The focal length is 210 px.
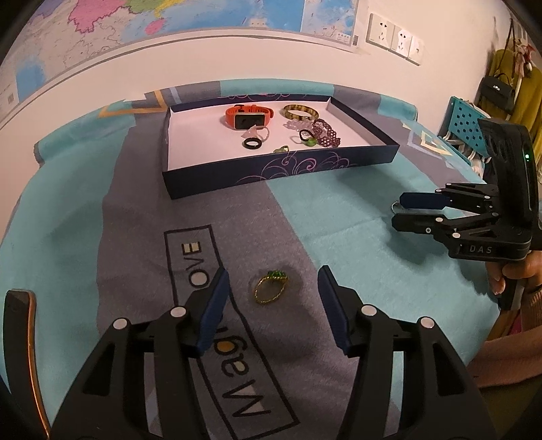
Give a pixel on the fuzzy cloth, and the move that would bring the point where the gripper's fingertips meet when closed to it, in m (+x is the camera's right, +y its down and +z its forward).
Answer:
(339, 217), offset (0.061, -0.036, 0.053)

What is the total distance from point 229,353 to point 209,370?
17 millimetres

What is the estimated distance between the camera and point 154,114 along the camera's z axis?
12.01 inches

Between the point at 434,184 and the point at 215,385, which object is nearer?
the point at 215,385

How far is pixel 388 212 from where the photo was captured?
0.642 ft

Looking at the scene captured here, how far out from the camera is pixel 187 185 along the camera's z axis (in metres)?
0.172

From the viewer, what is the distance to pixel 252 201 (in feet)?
0.607

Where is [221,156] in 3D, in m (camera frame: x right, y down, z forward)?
(-0.058, -0.070, 0.223)

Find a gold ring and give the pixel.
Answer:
[270, 286]

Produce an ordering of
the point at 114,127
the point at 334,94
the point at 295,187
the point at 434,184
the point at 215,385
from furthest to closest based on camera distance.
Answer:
the point at 334,94 → the point at 114,127 → the point at 434,184 → the point at 295,187 → the point at 215,385

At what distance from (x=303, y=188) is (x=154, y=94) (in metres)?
0.319

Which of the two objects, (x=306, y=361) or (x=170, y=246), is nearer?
(x=306, y=361)

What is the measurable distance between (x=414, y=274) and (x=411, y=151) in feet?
0.882

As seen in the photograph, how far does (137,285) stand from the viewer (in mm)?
119

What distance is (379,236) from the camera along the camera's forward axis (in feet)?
0.568

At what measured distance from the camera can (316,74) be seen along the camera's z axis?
37.5 cm

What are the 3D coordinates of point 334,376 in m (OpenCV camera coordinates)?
(0.038, 0.097, 0.095)

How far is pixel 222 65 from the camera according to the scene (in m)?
0.305

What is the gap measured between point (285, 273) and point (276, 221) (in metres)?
0.047
